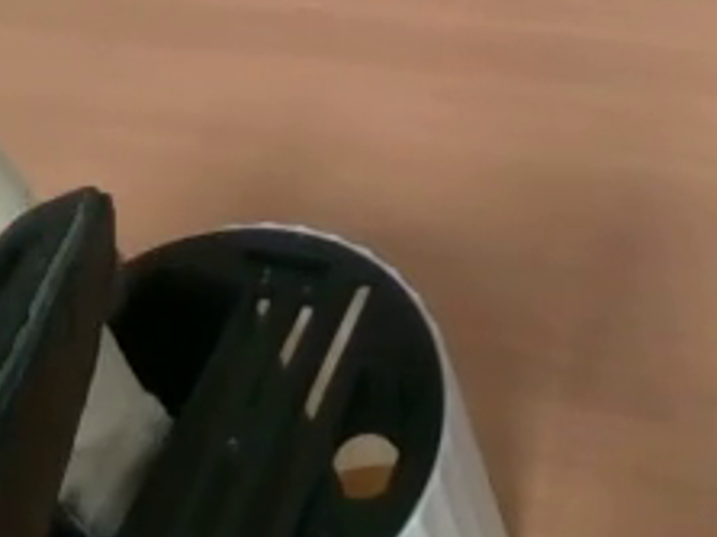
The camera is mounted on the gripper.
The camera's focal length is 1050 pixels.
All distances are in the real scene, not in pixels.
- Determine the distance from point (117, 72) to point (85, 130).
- 60 mm
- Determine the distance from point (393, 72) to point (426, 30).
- 44 mm
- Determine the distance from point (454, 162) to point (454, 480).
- 378 mm
